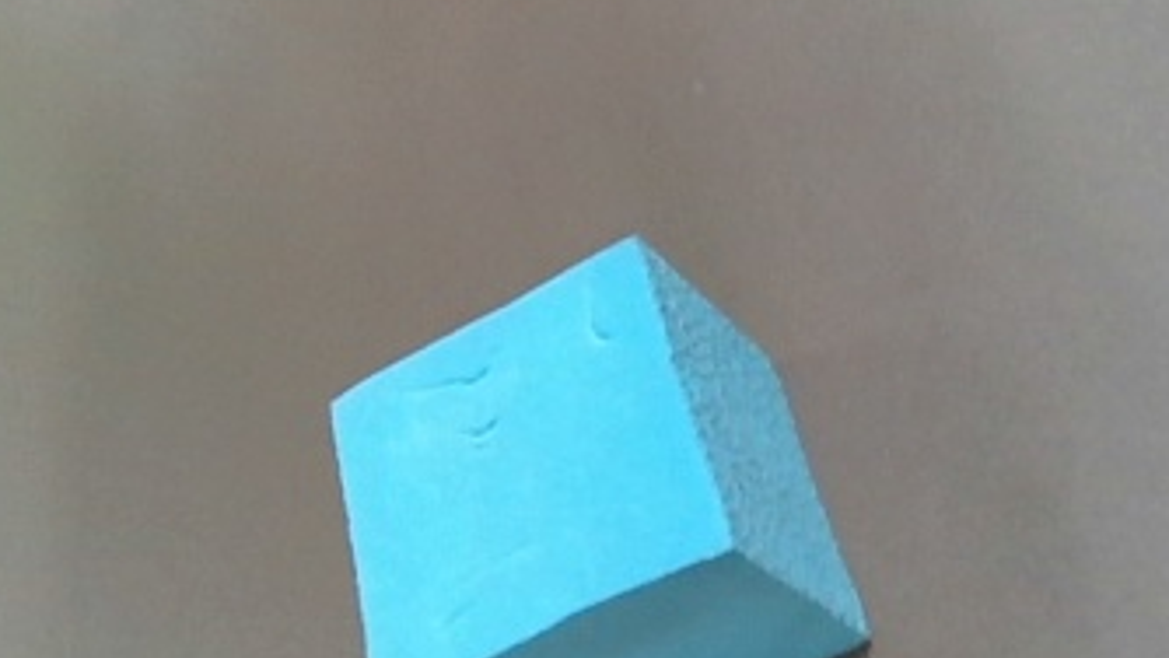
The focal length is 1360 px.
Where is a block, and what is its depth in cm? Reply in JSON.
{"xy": [596, 558], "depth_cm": 19.6}
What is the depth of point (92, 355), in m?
0.36
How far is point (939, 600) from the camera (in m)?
0.23
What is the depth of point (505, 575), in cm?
20.2
